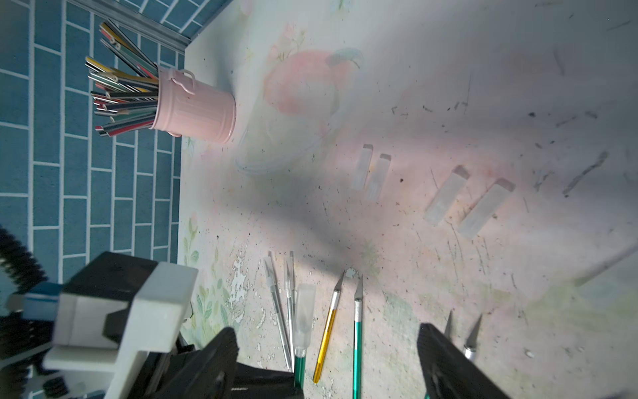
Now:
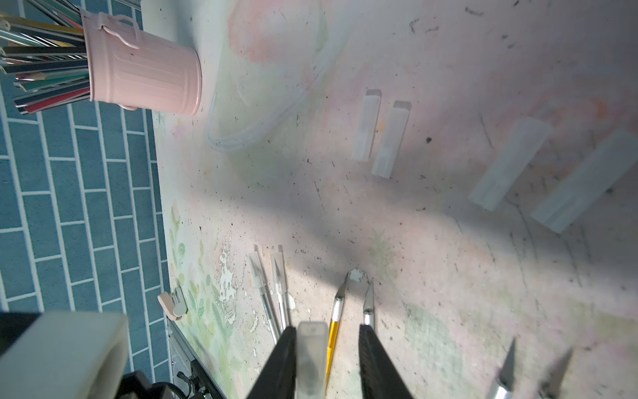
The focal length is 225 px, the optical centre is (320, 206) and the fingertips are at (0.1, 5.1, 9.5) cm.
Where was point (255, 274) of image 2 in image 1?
[268, 275]
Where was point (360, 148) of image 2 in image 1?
[357, 181]
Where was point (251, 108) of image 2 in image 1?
[276, 145]
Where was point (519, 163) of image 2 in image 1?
[451, 198]
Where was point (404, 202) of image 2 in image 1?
[385, 220]
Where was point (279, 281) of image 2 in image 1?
[289, 279]
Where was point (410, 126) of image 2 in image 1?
[390, 170]
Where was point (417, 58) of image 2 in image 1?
[395, 129]
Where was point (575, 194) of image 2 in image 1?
[479, 218]
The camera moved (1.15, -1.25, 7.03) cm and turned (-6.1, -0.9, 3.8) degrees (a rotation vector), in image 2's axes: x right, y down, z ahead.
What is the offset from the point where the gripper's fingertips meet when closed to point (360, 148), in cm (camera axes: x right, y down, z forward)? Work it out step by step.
Match in image 1: (357, 181)
Lens distortion: small
Without the rotation = (357, 181) rotated by (6.1, 0.9, -3.8) degrees = (359, 154)
Shift in y = 154 - 148 = 6 px, too small to triangulate
Depth ≈ 16.6 cm
Right of the camera ≈ 2.9 cm
Down from the camera ≈ -4.0 cm
From the fingertips = (right, down, depth) - fingertips = (2.9, -4.0, 16.6) - (0.1, 5.1, 9.5) = (2.8, -9.1, 7.1) cm
Between the fingers? no
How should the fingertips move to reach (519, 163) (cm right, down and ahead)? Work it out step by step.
Match in image 1: (451, 198)
Lens distortion: small
Without the rotation = (451, 198) rotated by (6.1, 0.9, -3.8) degrees = (456, 165)
Shift in x = 456 - 519 = -63 px
Pixels from centre = 456 - 320 = 136 px
Depth = (focal length · move right - pixels from centre · move ahead) / shift = (225 · 1.15 - 136 · 7.03) / (-63) = (258.75 - 956.08) / (-63) = -697.33 / (-63) = 11.1 cm
Right of the camera = (x - centre x) · depth / focal length = (519 - 320) · 11.1 / 225 = 9.8 cm
Down from the camera = (y - centre y) · depth / focal length = (163 - 206) · 11.1 / 225 = -2.1 cm
From the fingertips = (right, down, depth) - fingertips = (9.8, -2.1, 11.1) - (0.1, 5.1, 9.5) = (9.7, -7.2, 1.6) cm
Between the fingers? no
